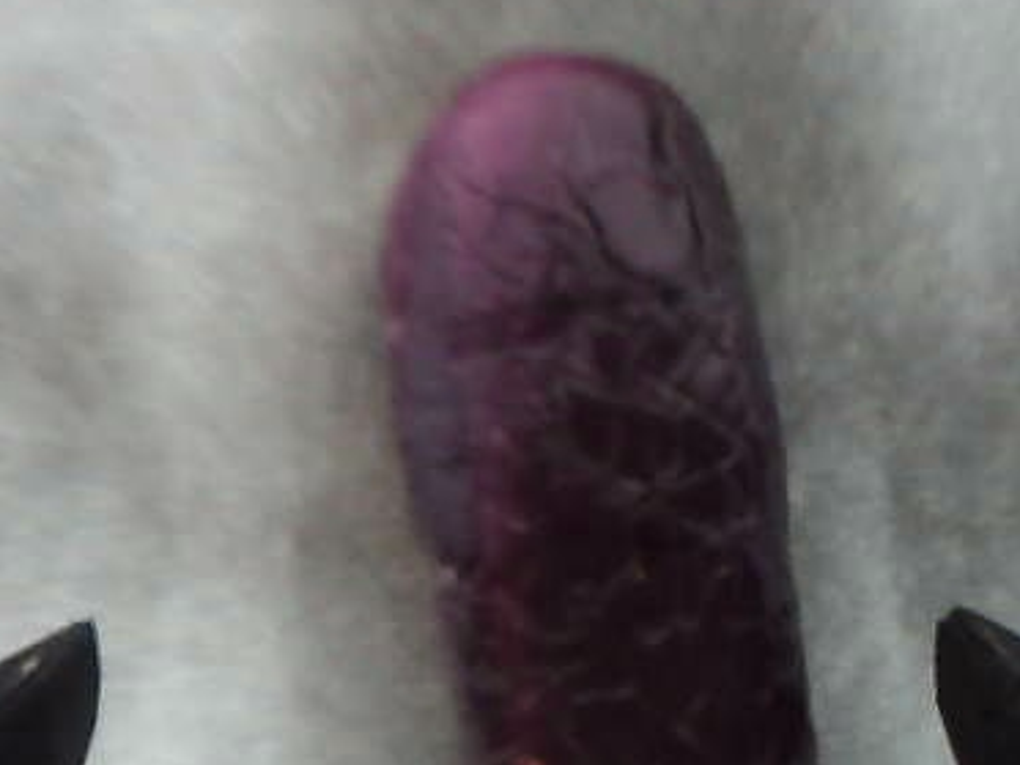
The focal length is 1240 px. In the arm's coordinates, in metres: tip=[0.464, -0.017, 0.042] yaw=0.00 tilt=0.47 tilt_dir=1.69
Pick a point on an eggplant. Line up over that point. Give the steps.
Eggplant: at (612, 571)
Where the gripper would land: (521, 657)
Error right in the image ≈ 0.010 m
Error up in the image ≈ 0.009 m
Image right, in the arm's axes = (cos(yaw), sin(yaw)) = (cos(0.00), sin(0.00)) = (1.000, 0.000)
Image up, in the arm's axes = (-sin(yaw), cos(yaw)) = (0.000, 1.000)
Move = error right · image right + error up · image up = 0.010 · (1.000, 0.000) + 0.009 · (0.000, 1.000) = (0.010, 0.009) m
New position = tip + move = (0.464, -0.017) + (0.010, 0.009) = (0.474, -0.008) m
Distance to move = √(0.010² + 0.009²) = 0.013 m
Lined up to begin with (within 0.02 m)? 0.013 < 0.02, so yes
